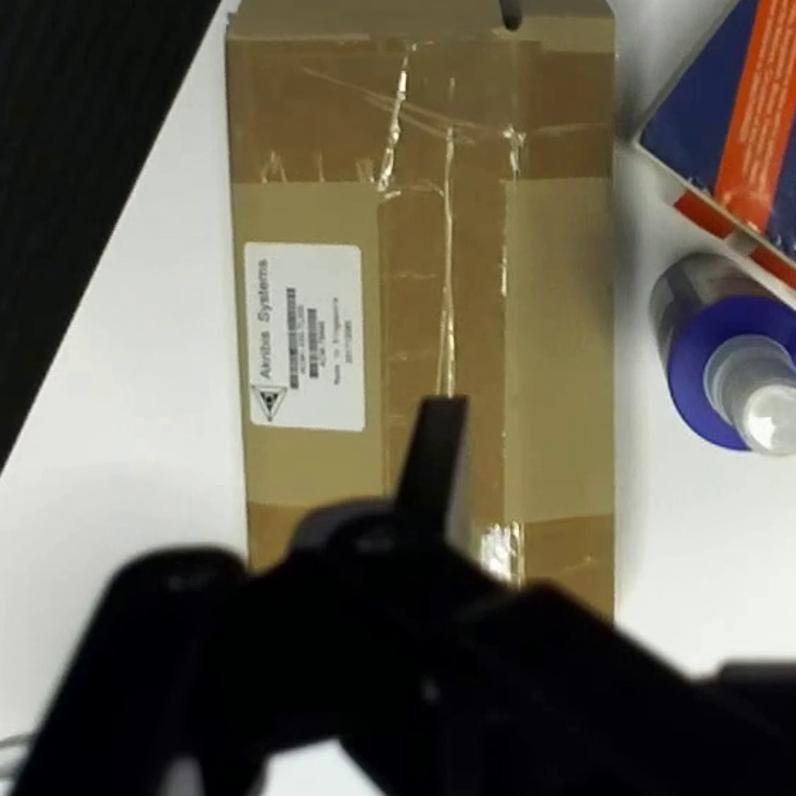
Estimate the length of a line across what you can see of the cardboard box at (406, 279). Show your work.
Actual span ~ 15.2 cm
Edge pixels: (236, 279), (611, 279)
Span in pixels = 611 - 236 = 375 px
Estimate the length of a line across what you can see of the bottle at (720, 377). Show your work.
Actual span ~ 4.9 cm
Edge pixels: (685, 422), (781, 300)
Span in pixels = sqrt((781 - 685)**2 + (422 - 300)**2) = 155 px
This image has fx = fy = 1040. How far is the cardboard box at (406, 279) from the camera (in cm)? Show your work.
Depth = focal length * actual span / span in pixels = 1040 * 15.2 / 375 = 42.2 cm
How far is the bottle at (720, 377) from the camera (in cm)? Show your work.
Depth = focal length * actual span / span in pixels = 1040 * 4.9 / 155 = 32.9 cm
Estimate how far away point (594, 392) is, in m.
0.421
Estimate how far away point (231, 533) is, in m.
0.488
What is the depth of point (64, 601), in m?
0.499
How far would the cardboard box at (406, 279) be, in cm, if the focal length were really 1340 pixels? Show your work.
Depth = focal length * actual span / span in pixels = 1340 * 15.2 / 375 = 54.3 cm
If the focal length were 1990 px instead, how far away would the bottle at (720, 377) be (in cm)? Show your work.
Depth = focal length * actual span / span in pixels = 1990 * 4.9 / 155 = 62.9 cm
